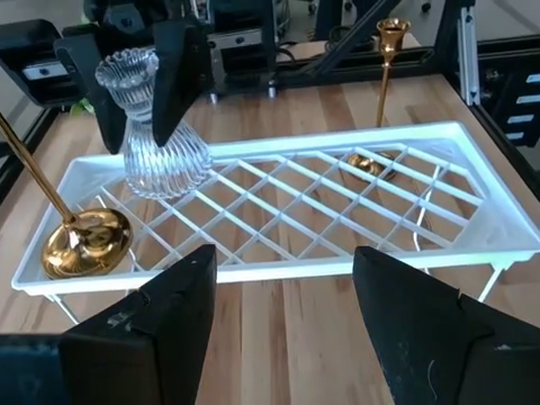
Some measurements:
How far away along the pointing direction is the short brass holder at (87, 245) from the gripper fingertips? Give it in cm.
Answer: approx. 13.8 centimeters
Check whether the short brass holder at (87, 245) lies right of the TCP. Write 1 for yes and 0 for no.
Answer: 0
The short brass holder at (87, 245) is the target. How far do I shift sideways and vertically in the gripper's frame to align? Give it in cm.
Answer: left by 13.0 centimeters / down by 6.1 centimeters
